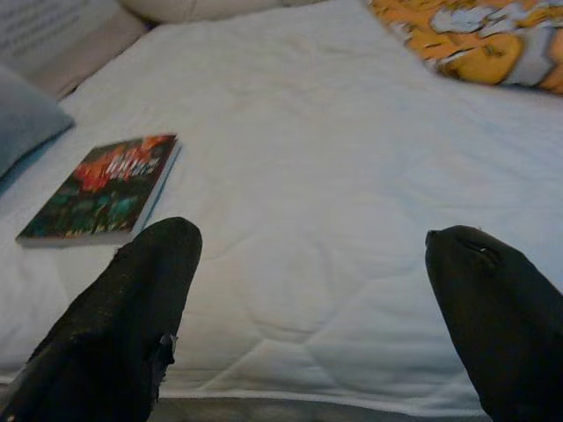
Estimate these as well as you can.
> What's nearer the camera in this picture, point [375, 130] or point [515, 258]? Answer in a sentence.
That's point [515, 258].
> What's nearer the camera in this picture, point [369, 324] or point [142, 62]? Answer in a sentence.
That's point [369, 324].
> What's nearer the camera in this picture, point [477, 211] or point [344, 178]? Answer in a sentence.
That's point [477, 211].
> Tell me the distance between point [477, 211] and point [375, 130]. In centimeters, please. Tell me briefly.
Close to 19.3 centimetres.
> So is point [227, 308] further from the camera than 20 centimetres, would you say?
Yes
